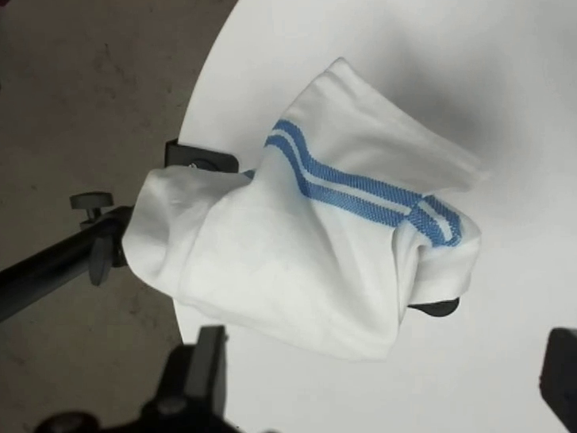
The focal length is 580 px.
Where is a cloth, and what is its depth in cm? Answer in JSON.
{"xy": [298, 247], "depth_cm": 35.1}
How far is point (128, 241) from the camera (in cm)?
41.8
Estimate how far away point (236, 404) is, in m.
0.74
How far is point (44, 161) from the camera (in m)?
1.68
